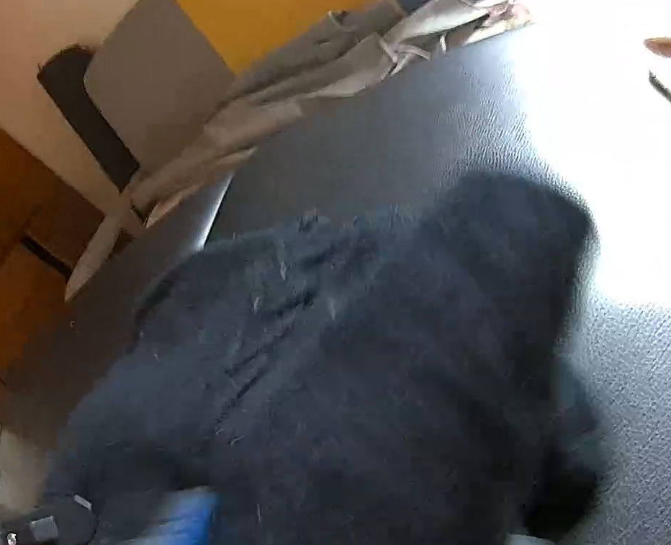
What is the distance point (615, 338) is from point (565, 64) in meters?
0.23

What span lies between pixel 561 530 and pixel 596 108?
22.5cm

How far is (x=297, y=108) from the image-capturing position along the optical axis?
2.394 feet

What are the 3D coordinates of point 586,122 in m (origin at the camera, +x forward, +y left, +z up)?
(0.213, -0.138, 0.092)

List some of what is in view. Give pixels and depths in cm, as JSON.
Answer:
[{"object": "crumpled grey-beige cloth", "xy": [302, 80], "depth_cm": 78.7}]

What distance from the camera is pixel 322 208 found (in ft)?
1.00

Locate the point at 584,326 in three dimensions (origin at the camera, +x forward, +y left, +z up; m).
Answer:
(0.140, -0.088, -0.015)

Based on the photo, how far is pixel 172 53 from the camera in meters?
0.91

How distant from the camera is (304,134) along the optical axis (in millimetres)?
434

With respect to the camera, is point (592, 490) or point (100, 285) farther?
point (100, 285)

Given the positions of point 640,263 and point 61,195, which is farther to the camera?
point 61,195

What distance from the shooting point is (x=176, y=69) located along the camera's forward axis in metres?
0.94

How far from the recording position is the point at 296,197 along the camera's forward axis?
0.34m

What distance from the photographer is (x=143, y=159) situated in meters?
1.09

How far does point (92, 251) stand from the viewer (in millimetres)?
892

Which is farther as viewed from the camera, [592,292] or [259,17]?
[259,17]

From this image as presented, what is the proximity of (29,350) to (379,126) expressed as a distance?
75.7 centimetres

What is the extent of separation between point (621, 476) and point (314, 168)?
311mm
